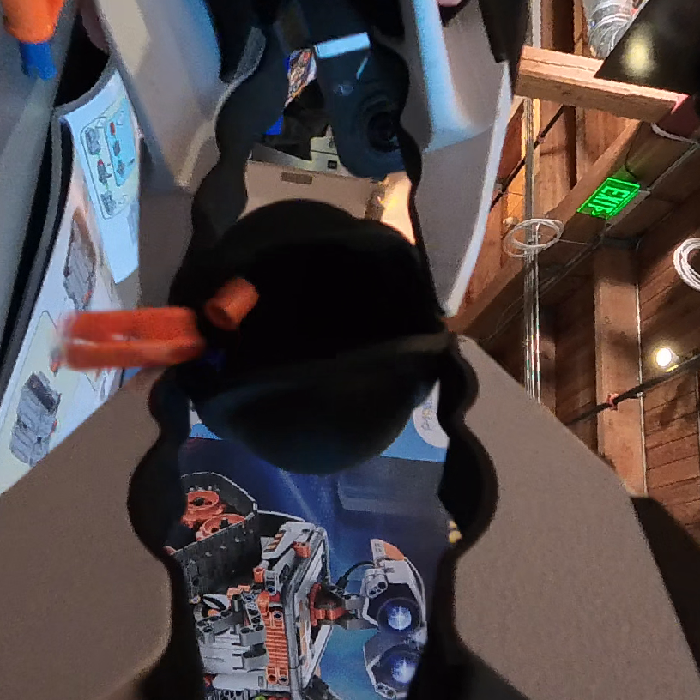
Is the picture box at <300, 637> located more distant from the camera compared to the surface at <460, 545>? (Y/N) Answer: Y
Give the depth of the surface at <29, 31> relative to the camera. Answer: It's roughly 107 millimeters from the lens.
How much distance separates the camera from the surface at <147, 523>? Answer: Looks like 92 millimeters.
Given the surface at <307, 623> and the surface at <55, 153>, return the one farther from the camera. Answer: The surface at <307, 623> is farther.
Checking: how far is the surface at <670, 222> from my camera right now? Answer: Maybe 4789 millimeters.
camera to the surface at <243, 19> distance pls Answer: It's roughly 175 millimeters from the lens.
